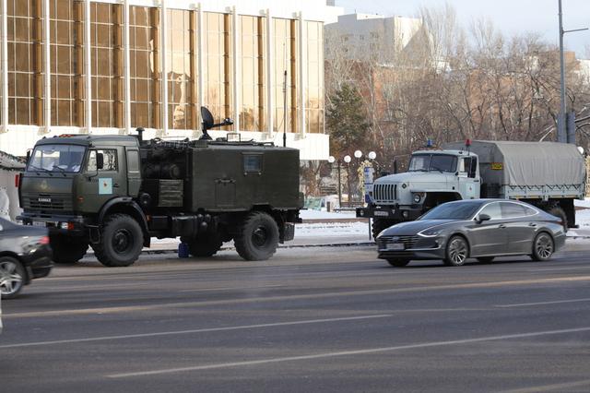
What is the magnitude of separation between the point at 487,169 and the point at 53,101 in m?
42.7

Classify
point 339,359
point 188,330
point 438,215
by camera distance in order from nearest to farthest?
point 339,359
point 188,330
point 438,215

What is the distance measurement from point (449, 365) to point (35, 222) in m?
18.2

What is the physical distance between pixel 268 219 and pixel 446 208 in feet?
16.9

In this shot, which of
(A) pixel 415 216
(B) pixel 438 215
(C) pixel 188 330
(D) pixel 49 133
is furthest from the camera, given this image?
(D) pixel 49 133

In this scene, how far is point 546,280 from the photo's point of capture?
65.9 ft

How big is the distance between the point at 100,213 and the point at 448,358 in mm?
16971

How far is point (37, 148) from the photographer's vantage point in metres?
27.1

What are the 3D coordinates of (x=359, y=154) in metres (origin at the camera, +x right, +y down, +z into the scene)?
(3.86, -2.53, 71.75)

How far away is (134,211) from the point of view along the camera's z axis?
27.6 metres

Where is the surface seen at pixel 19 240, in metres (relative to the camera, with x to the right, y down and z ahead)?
(-4.07, 0.65, 17.59)

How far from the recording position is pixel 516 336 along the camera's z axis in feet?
40.5

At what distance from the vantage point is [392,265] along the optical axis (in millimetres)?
25547

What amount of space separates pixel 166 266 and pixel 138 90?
165ft

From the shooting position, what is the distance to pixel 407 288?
61.7 ft

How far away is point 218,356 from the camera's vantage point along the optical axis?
36.0ft

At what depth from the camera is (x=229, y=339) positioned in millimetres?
12234

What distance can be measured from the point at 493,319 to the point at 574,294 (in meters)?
3.68

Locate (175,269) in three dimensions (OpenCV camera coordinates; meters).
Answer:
(-2.59, 1.59, 25.80)

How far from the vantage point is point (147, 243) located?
92.4ft

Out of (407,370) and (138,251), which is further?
(138,251)

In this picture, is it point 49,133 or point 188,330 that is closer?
point 188,330

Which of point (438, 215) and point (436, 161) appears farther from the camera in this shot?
point (436, 161)
